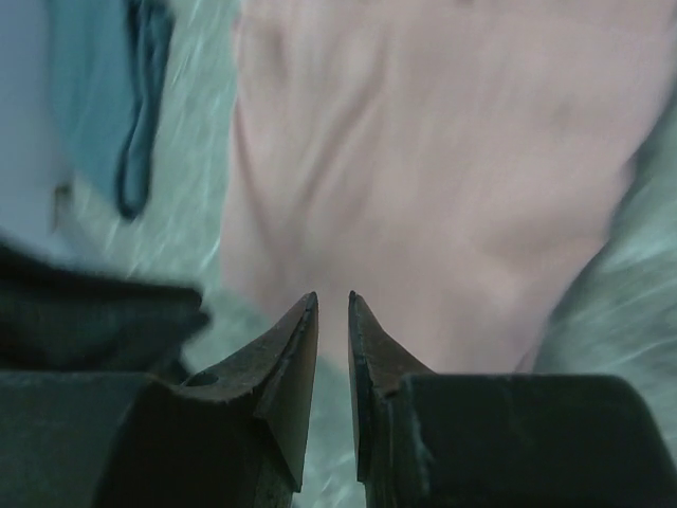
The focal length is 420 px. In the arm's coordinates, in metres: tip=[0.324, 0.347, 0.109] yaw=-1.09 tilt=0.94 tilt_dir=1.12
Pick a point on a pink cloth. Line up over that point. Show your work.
Pink cloth: pixel (431, 150)
Going straight down, the gripper lands at: (449, 264)
Gap right in the picture ~ -0.011 m
Gap up in the picture ~ 0.059 m
Picture right, in the arm's axes = (cos(yaw), sin(yaw)) = (cos(-1.09), sin(-1.09)) = (0.462, -0.887)
Picture up, in the arm's axes = (-sin(yaw), cos(yaw)) = (0.887, 0.462)
Move = gap right * picture right + gap up * picture up = -0.011 * (0.462, -0.887) + 0.059 * (0.887, 0.462) = (0.047, 0.037) m
Target = tip + move = (0.324, 0.347) + (0.047, 0.037) = (0.371, 0.384) m
Distance to move = sqrt(0.047**2 + 0.037**2) = 0.060 m
Lined up to begin with (within 0.02 m)? 0.060 >= 0.02, so no
